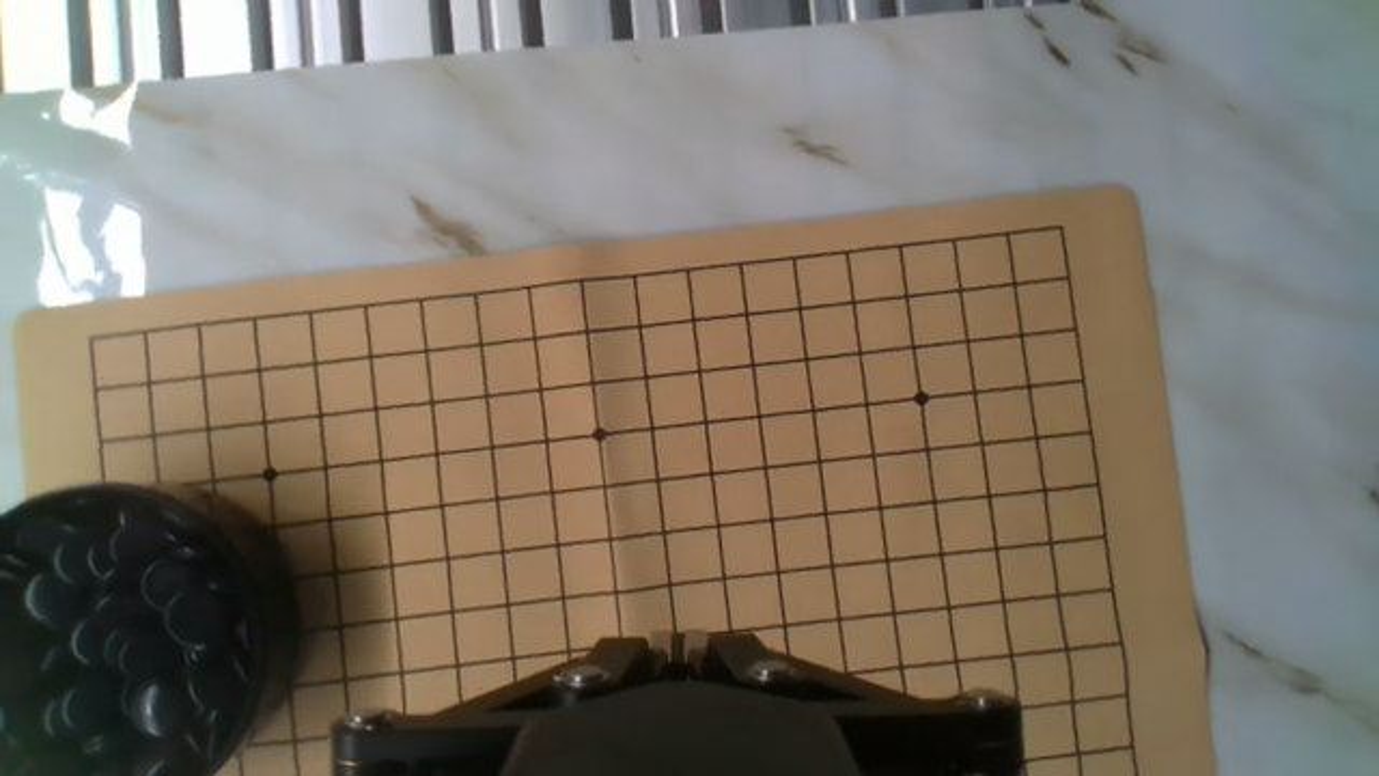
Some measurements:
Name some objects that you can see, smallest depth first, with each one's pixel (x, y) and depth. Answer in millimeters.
- black bowl: [143, 630]; 379 mm
- tan go board mat: [918, 451]; 425 mm

